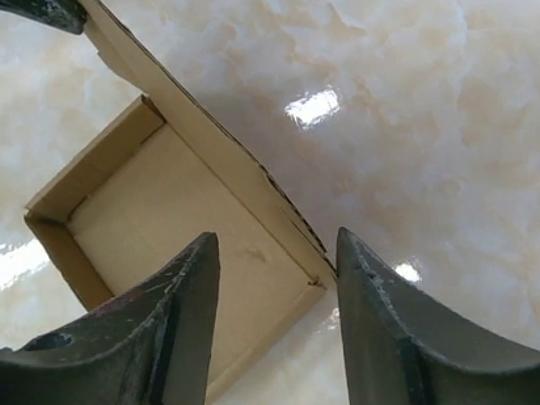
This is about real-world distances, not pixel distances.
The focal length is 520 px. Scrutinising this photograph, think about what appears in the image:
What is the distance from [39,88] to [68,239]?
0.343ft

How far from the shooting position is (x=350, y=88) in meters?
0.25

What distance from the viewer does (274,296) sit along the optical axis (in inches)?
9.39

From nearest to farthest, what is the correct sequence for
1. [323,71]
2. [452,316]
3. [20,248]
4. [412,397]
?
[412,397] < [452,316] < [323,71] < [20,248]

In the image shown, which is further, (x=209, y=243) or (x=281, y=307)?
(x=281, y=307)

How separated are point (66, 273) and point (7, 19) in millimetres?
197

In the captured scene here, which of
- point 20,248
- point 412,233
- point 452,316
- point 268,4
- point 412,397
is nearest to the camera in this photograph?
point 412,397

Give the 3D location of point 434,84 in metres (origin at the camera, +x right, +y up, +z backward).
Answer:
(0.077, 0.055, -0.234)

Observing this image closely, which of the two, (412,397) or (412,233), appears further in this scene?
(412,233)

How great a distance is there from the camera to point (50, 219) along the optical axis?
10.97 inches

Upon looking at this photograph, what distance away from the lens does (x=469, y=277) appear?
212 mm

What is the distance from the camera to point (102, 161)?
0.27 m

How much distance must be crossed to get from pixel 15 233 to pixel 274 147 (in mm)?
161

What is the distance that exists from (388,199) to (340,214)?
2.3 cm

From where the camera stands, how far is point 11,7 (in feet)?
0.66

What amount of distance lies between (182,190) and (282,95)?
0.233ft

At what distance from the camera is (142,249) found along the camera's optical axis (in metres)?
0.27

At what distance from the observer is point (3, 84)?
1.084ft

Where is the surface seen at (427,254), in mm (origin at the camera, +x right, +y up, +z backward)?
(68, -22, -219)

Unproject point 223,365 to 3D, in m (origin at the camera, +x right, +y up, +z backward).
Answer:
(-0.021, -0.074, -0.239)

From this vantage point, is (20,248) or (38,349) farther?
(20,248)

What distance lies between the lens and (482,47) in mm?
230

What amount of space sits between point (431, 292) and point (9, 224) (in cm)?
23.6
